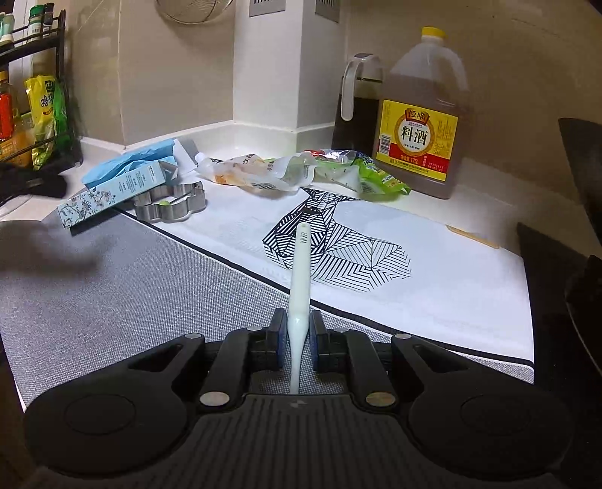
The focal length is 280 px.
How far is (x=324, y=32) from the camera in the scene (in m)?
0.39

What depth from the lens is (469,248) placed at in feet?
0.78

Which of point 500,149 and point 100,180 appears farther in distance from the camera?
point 500,149

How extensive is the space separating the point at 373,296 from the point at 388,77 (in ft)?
1.15

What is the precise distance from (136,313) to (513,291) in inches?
11.44

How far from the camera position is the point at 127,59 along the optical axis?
0.30 meters

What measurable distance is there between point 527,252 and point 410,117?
25.0cm

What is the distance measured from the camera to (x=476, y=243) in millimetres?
246

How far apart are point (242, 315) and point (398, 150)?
1.131 feet

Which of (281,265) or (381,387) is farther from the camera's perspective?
(281,265)

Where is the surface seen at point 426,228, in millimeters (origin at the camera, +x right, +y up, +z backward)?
(121, 23, -261)

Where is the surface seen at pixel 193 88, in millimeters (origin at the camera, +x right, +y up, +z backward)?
(-198, 291, -413)

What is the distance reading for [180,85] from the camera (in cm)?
39.5

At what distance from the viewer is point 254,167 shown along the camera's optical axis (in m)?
0.31

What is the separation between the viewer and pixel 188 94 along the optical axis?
41.3 centimetres

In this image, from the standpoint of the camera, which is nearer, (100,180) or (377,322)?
(377,322)

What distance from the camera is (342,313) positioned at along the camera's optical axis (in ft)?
0.57

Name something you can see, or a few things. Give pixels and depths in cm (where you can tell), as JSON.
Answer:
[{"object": "white plastic stick", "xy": [301, 271]}, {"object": "white printed mat", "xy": [414, 271], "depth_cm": 21.0}]
